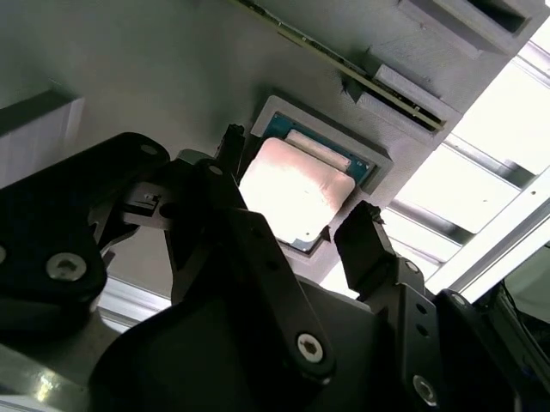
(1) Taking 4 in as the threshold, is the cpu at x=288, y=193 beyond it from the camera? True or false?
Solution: True
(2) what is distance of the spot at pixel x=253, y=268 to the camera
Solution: About 2.9 in.
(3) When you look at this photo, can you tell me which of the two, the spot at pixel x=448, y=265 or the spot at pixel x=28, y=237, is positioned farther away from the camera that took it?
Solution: That would be the spot at pixel x=448, y=265.
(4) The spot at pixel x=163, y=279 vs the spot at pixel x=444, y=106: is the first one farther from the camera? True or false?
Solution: True
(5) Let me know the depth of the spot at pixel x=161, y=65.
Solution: It's 5.3 in away.
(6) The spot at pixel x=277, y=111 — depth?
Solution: It's 5.1 in away.
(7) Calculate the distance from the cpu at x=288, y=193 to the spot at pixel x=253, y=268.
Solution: 2.9 in
